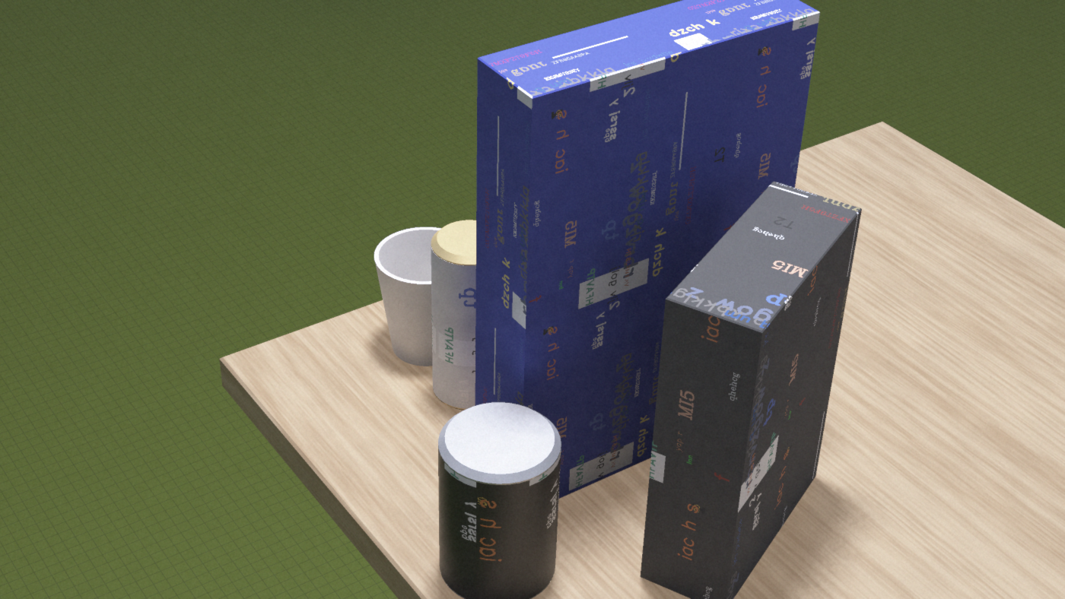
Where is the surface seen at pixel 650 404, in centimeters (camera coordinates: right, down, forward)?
(8.0, 7.1, 108.1)

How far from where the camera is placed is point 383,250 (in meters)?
1.17

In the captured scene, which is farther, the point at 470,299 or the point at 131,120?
the point at 131,120

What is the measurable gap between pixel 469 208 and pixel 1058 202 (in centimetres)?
118.4

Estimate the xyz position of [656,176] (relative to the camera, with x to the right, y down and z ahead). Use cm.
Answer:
(7.5, -7.5, 96.9)

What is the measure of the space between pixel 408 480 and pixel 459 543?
0.418ft

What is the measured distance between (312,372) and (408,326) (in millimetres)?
81

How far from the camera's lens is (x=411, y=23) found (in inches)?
149.67

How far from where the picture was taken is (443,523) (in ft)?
3.21

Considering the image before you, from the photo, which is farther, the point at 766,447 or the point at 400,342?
the point at 400,342

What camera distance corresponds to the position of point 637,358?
1047 mm

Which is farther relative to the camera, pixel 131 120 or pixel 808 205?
pixel 131 120

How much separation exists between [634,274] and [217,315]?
1928mm

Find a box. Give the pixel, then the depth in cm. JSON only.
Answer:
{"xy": [745, 389], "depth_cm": 89.5}

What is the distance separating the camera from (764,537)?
1.03 metres

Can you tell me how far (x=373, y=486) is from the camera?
108.2 cm

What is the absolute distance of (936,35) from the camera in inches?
150.48

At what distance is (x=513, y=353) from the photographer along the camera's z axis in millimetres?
994
